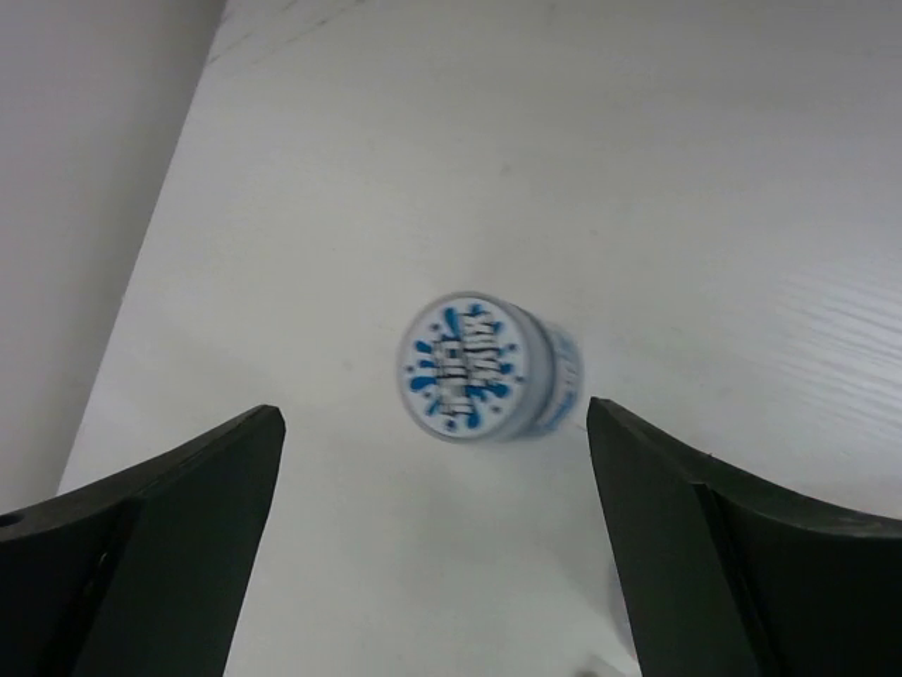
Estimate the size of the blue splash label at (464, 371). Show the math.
True span ≈ 5.8 cm
Endpoints: (464, 298), (464, 437)
Span in pixels = 437 - 298 = 139 px
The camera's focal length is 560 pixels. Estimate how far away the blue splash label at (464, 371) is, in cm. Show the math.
Distance = focal length * true span / span in pixels = 560 * 5.8 / 139 = 23.4 cm
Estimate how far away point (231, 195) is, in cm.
42.2
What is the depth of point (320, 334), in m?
0.361
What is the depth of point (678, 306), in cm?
26.0
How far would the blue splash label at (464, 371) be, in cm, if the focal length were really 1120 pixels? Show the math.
Distance = focal length * true span / span in pixels = 1120 * 5.8 / 139 = 46.7 cm
